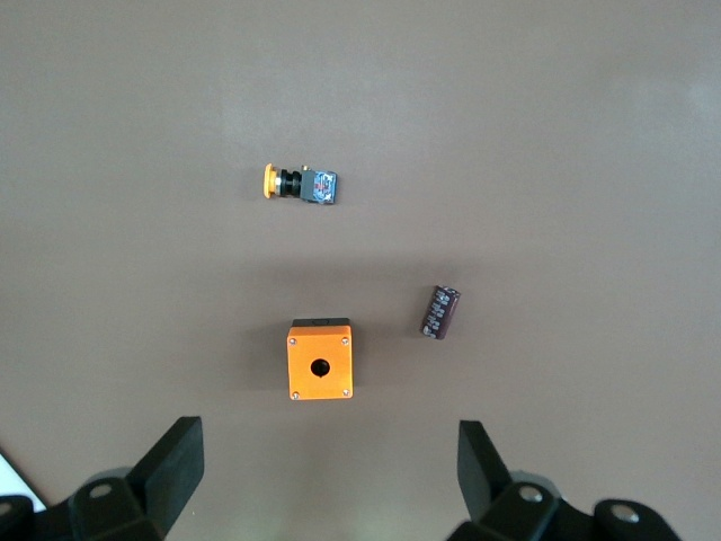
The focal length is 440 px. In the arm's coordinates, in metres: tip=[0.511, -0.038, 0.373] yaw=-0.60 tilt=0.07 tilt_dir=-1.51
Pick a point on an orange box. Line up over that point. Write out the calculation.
Orange box: pixel (319, 343)
Going straight down, the gripper lands at: (337, 267)
Offset right in the picture ≈ -0.022 m
Offset up in the picture ≈ -0.077 m
Picture right, in the arm's axes = (cos(yaw), sin(yaw)) = (cos(-0.60), sin(-0.60)) = (0.825, -0.565)
Picture up, in the arm's axes = (-sin(yaw), cos(yaw)) = (0.565, 0.825)
Move = offset right × picture right + offset up × picture up = -0.022 × (0.825, -0.565) + (-0.077) × (0.565, 0.825) = (-0.062, -0.051) m
Target = tip + move = (0.511, -0.038) + (-0.062, -0.051) = (0.449, -0.089) m
Distance to move = √((-0.062)² + (-0.051)²) = 0.080 m
Lined up to begin with (within 0.02 m)? 0.080 ≥ 0.02, so no
